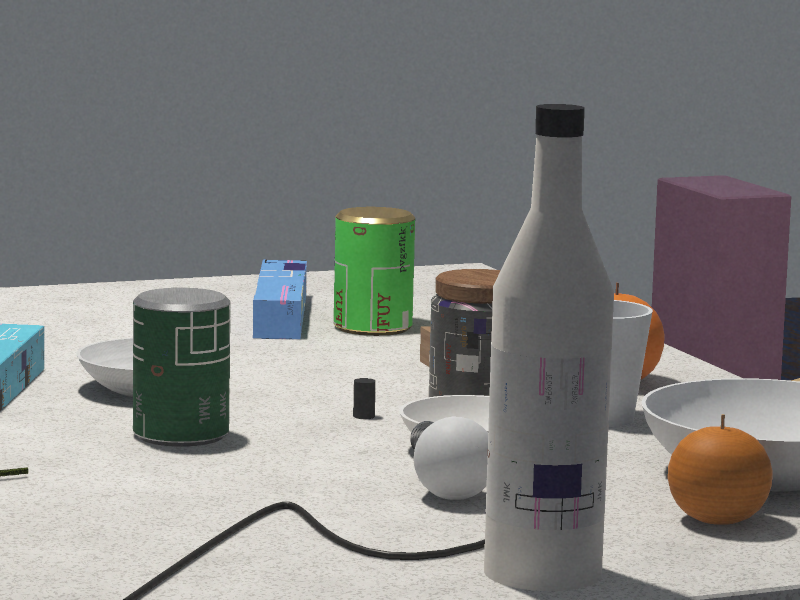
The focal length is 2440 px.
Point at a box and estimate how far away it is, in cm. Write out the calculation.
Pixel: (280, 300)
Edge pixels: (254, 298), (305, 300)
Span in pixels = √((305 − 254)² + (300 − 298)²) = 51 px
True span ≈ 4.6 cm
Distance = focal length × true span / span in pixels = 2440 × 4.6 / 51 = 220.1 cm
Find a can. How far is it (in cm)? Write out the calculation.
Pixel: (181, 366)
Edge pixels: (182, 288), (182, 446)
Span in pixels = 446 − 288 = 158 px
True span ≈ 12.2 cm
Distance = focal length × true span / span in pixels = 2440 × 12.2 / 158 = 188.4 cm
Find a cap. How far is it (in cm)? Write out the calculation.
Pixel: (364, 398)
Edge pixels: (364, 378), (364, 418)
Span in pixels = 418 − 378 = 40 px
True span ≈ 3.2 cm
Distance = focal length × true span / span in pixels = 2440 × 3.2 / 40 = 195.2 cm
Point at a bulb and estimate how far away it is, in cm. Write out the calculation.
Pixel: (451, 457)
Edge pixels: (449, 417), (449, 498)
Span in pixels = 498 − 417 = 81 px
True span ≈ 5.7 cm
Distance = focal length × true span / span in pixels = 2440 × 5.7 / 81 = 171.7 cm
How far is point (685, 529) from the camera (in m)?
1.67
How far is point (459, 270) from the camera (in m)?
2.01
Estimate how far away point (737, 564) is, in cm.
159.4
